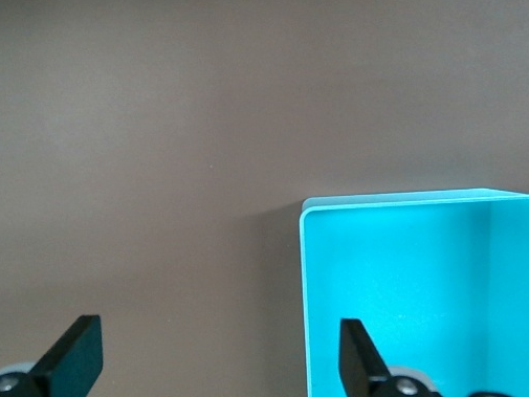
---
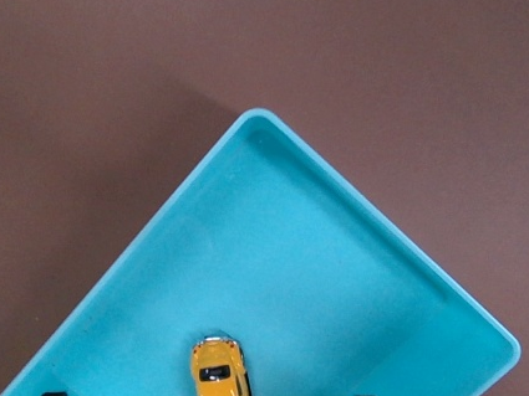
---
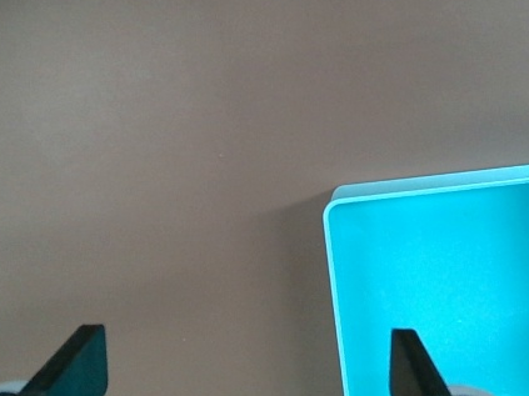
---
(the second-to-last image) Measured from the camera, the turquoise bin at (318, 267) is 0.394 m away.
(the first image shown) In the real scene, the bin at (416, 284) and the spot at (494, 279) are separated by 0.085 m, point to point.
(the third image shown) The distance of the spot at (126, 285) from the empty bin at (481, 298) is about 0.365 m.
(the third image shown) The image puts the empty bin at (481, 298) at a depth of 0.474 m.
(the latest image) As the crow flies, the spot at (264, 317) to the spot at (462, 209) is 0.228 m.
